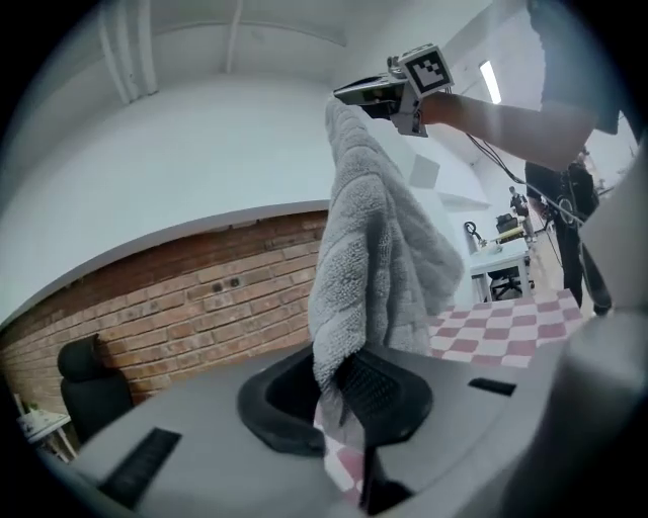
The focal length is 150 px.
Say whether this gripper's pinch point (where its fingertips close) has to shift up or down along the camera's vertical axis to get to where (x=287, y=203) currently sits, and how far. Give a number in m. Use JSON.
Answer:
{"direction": "up", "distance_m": 0.288}

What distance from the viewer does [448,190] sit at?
4.313 ft

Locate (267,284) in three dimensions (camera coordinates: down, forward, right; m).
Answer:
(0.093, 0.599, -0.245)

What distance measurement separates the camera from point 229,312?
1.688ft

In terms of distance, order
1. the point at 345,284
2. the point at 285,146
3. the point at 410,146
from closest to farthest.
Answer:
1. the point at 345,284
2. the point at 285,146
3. the point at 410,146

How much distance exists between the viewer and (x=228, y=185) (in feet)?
1.617

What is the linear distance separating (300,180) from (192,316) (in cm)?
71.4

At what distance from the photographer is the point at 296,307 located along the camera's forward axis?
0.622m

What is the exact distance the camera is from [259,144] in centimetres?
59.2

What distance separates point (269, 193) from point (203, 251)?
363mm

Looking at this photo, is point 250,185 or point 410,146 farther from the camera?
point 410,146

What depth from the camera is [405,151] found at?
2.606 ft

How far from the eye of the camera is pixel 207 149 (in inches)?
18.97

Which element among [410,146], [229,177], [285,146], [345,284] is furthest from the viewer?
[410,146]

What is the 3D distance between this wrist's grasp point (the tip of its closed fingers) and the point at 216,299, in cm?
59.7

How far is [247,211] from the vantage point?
1.715 ft

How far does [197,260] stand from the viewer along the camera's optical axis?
0.507 metres

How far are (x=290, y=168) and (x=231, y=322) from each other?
699mm

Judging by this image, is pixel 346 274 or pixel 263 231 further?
pixel 263 231

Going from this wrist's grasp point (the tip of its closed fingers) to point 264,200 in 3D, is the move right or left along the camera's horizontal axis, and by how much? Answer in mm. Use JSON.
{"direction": "left", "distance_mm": 248}

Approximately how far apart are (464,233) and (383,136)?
5.430 feet

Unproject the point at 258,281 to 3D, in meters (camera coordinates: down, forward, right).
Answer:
(0.080, 0.589, -0.280)

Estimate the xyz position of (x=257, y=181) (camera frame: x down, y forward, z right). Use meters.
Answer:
(-0.329, 0.545, -0.283)

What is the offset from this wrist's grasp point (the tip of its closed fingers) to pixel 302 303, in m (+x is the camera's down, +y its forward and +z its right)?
(0.122, 0.527, -0.116)

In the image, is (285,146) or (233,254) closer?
(233,254)

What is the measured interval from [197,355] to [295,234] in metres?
0.658

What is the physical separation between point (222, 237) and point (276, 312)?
0.392 meters
